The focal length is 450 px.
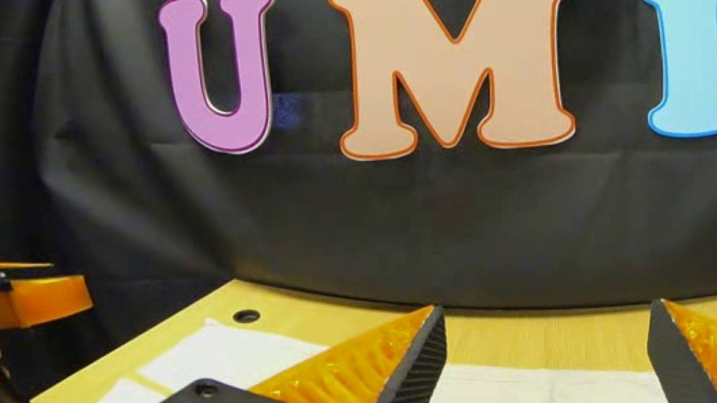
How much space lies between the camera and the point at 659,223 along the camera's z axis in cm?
47.2

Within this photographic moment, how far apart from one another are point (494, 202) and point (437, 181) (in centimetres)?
8.0

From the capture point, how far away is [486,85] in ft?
1.634

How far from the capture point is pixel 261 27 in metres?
0.543

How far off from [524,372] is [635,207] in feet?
0.939

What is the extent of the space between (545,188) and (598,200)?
0.073 metres

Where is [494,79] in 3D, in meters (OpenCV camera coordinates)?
(0.162, -0.169, 0.488)

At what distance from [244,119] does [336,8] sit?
21.7cm

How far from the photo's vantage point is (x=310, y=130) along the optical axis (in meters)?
0.591

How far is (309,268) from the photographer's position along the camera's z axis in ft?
2.270

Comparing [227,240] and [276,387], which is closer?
[276,387]

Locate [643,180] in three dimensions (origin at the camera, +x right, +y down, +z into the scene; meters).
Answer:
(0.355, -0.020, 0.461)

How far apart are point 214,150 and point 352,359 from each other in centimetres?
58.8

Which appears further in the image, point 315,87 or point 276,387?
point 315,87

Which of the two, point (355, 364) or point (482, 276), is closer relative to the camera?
point (355, 364)

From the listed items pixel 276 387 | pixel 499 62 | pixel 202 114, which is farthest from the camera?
pixel 202 114

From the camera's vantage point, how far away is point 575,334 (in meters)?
0.516

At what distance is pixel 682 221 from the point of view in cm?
45.9

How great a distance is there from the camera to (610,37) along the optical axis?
1.409ft

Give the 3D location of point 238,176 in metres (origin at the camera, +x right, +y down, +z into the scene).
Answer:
(-0.190, -0.035, 0.660)

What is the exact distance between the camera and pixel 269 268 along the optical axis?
2.399ft

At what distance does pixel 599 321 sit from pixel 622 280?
7.6 cm

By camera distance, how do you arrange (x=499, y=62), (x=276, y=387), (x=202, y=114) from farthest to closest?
(x=202, y=114) → (x=499, y=62) → (x=276, y=387)
